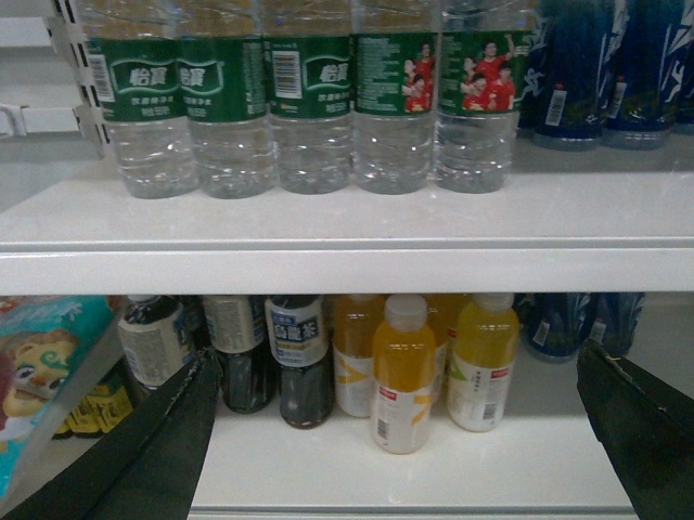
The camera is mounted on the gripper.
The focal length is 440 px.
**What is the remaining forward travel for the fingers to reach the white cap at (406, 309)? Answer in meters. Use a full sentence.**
Counting only the direction the gripper points, the white cap at (406, 309) is ahead of the jaw tips by 0.259 m.

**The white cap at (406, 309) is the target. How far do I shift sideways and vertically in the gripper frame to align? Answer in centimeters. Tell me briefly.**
Move 4.0 cm to the right and 17.0 cm down.

